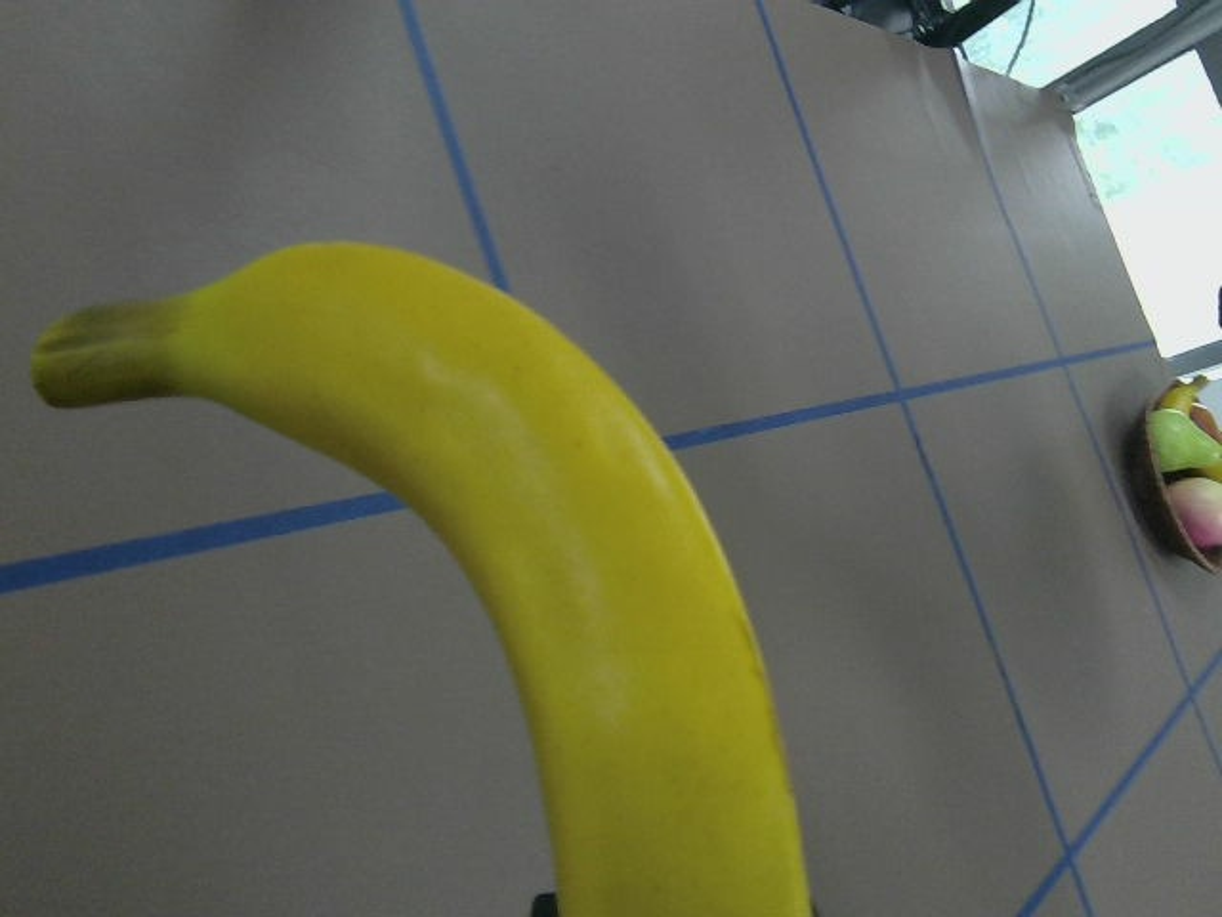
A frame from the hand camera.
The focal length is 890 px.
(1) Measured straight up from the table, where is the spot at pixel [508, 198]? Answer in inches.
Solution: Around 0.0 inches
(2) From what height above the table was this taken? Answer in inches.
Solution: Around 14.8 inches
